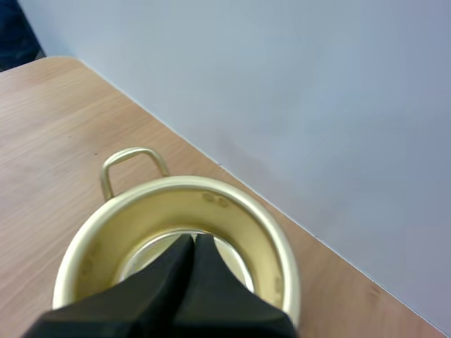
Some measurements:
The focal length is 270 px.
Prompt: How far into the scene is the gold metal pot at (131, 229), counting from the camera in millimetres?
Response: 207

